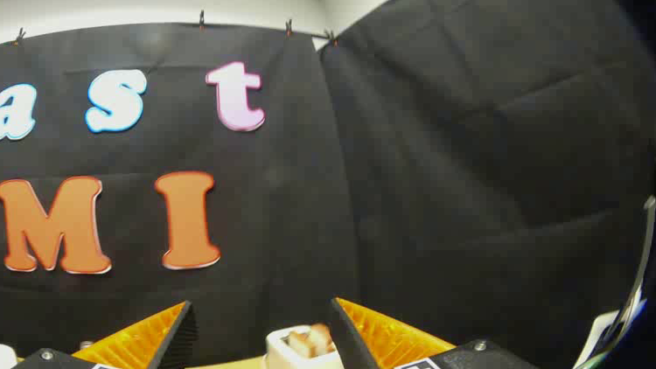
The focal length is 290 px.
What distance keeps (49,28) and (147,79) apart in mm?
886

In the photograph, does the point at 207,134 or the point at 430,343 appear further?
the point at 207,134

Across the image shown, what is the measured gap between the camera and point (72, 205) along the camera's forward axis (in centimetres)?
52.3

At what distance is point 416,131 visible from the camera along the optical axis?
0.865m

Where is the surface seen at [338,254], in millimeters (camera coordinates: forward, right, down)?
(968, 47, 281)

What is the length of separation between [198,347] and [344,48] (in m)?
1.432

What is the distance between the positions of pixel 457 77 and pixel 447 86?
0.047 metres

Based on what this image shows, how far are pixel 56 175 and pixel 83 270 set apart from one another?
0.327m

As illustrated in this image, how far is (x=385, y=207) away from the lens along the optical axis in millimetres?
937

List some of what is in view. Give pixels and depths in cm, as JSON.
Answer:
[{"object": "chopstick holder", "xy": [305, 365], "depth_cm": 41.6}]

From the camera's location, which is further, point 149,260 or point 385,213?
point 385,213

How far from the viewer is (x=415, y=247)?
2.718 feet

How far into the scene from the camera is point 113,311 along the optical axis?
0.537 metres

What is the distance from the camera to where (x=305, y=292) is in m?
0.873

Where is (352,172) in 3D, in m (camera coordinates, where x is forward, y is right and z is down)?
(1.069, 0.094, -0.050)

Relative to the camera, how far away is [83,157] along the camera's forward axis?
0.559m

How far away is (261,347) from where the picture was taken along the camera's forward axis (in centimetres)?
75.4

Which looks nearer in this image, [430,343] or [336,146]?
[430,343]
